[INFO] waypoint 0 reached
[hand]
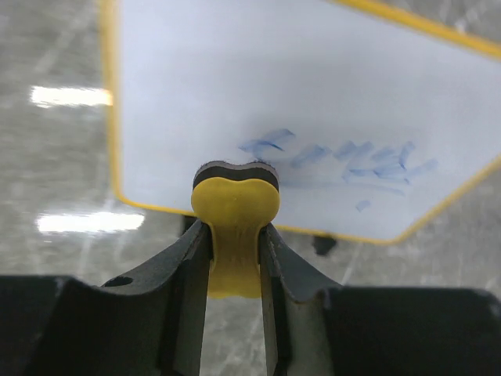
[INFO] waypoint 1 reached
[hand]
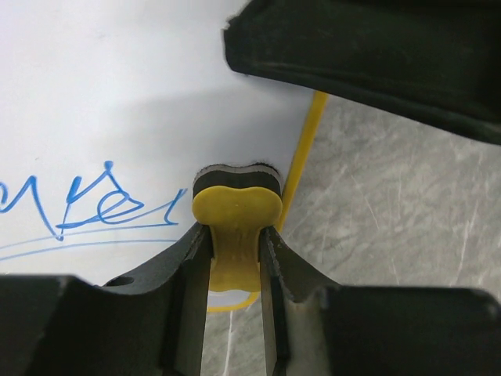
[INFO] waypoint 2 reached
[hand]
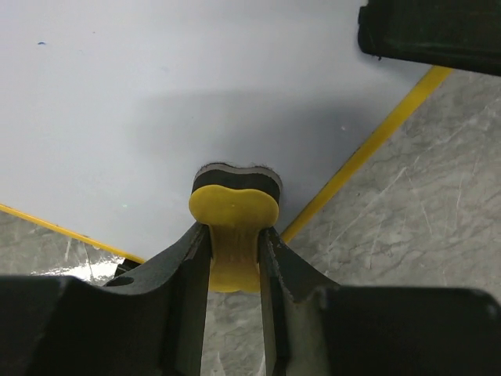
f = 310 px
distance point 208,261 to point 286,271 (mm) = 56
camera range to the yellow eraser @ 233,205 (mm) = 126
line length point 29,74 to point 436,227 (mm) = 295
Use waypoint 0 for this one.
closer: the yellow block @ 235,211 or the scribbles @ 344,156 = yellow block
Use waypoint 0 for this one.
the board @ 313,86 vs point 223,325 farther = point 223,325
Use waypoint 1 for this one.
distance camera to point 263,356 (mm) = 266
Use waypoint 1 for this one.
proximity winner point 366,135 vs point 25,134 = point 25,134
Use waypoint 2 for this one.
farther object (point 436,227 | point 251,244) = point 436,227
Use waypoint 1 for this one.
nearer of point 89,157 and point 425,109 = point 425,109
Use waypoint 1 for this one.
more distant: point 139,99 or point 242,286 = point 242,286
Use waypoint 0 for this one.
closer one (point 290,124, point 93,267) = point 290,124
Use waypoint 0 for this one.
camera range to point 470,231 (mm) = 396
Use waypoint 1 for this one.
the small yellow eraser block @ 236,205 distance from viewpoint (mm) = 126
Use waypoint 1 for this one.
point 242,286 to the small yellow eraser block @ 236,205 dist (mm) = 49
